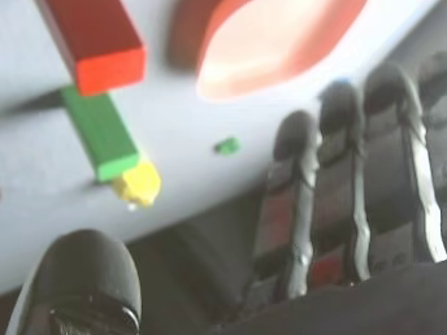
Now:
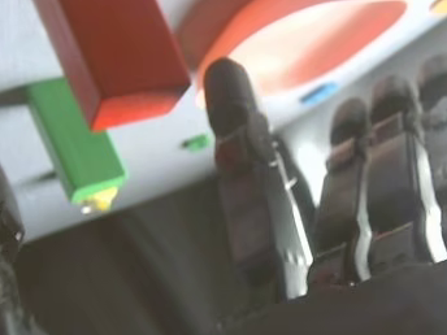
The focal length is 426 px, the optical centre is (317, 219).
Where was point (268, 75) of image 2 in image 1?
[267, 68]
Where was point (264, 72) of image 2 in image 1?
[262, 64]
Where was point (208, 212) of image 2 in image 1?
[257, 219]
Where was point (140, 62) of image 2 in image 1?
[104, 36]
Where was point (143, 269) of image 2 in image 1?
[201, 274]
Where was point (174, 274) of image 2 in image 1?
[229, 278]
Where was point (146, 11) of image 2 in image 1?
[108, 0]
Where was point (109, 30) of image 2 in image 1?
[81, 16]
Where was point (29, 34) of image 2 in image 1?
[49, 43]
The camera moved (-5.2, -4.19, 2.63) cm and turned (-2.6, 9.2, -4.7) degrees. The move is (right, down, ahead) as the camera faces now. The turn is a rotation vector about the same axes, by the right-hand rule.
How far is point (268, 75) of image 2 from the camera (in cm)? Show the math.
In image 1: (267, 68)
Lens distortion: small
Without the rotation = (267, 68) rotated by (2.6, -9.2, 4.7) degrees = (208, 34)
Parallax in x = 208 - 268 = -60 px
Pixels from centre = 208 - 317 = -109 px
Depth = (focal length × move right - pixels from centre × move ahead) / parallax = (426 × (-5.2) - (-109) × 2.63) / (-60) = (-2215.2 - (-286.67)) / (-60) = -1928.53 / (-60) = 32.1 cm
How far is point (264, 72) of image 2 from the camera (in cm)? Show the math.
In image 1: (262, 64)
Lens distortion: small
Without the rotation = (262, 64) rotated by (2.6, -9.2, 4.7) degrees = (203, 29)
Parallax in x = 203 - 264 = -61 px
Pixels from centre = 203 - 317 = -114 px
Depth = (focal length × move right - pixels from centre × move ahead) / parallax = (426 × (-5.2) - (-114) × 2.63) / (-61) = (-2215.2 - (-299.82)) / (-61) = -1915.38 / (-61) = 31.4 cm
